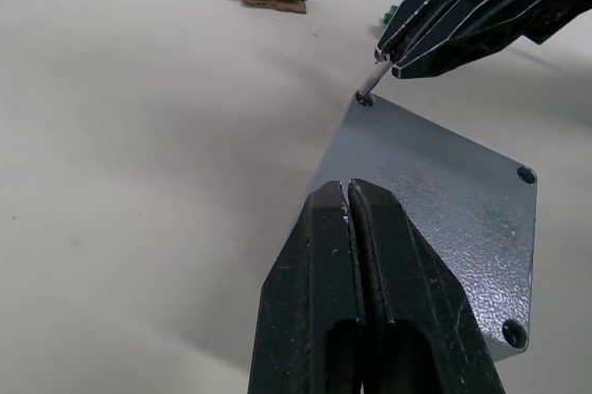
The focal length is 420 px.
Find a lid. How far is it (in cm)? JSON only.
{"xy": [444, 214], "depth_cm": 13.5}
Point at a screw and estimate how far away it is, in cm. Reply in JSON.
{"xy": [372, 82], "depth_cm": 14.9}
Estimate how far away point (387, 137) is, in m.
0.147
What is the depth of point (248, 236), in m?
0.172
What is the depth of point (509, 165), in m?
0.154
